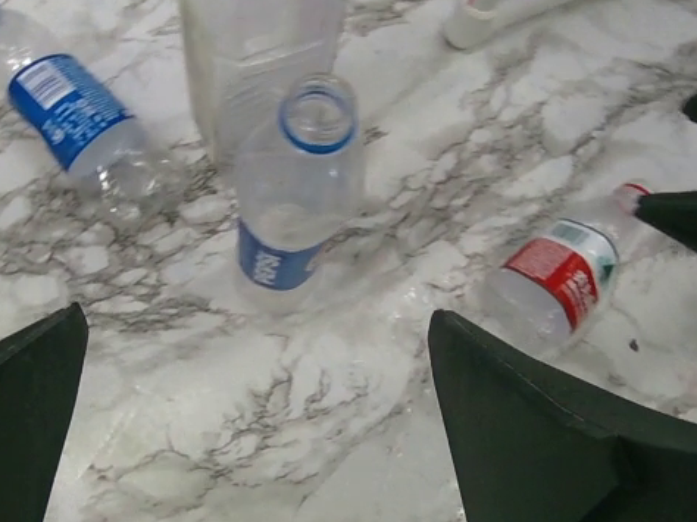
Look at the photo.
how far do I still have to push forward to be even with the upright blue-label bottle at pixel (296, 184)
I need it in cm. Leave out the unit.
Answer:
10
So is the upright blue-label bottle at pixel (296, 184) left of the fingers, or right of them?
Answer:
right
